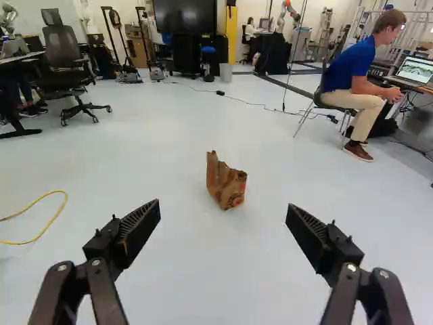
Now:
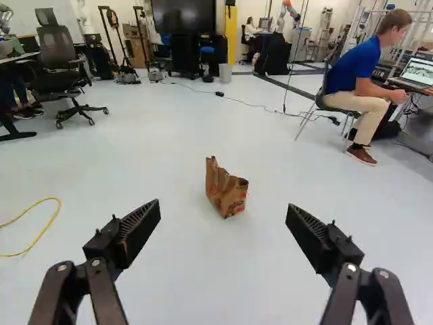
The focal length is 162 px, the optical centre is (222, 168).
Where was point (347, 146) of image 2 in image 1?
[344, 143]
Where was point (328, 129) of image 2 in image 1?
[326, 127]
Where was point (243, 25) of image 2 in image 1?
[243, 25]
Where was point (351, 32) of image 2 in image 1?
[351, 32]
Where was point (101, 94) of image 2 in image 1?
[104, 93]
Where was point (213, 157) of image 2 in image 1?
[214, 151]
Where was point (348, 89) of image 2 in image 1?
[344, 87]
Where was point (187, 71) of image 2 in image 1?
[188, 71]
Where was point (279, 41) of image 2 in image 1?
[279, 41]
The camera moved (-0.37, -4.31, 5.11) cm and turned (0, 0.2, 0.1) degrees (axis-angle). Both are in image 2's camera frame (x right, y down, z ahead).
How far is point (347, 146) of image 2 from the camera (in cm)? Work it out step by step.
In image 1: (344, 143)
Lens distortion: small
Corrected for the turn = (344, 143) rotated by (0, -0.2, -0.1) degrees = (343, 143)
Disparity in x = 343 - 347 = -4 px, too small to triangulate
Depth ~ 191.6 cm
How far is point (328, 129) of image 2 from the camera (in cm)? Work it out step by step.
In image 1: (326, 127)
Lens distortion: small
Corrected for the turn = (326, 127) rotated by (0, -0.2, -0.1) degrees = (325, 127)
Disparity in x = 325 - 328 = -3 px, too small to triangulate
Depth ~ 226.8 cm
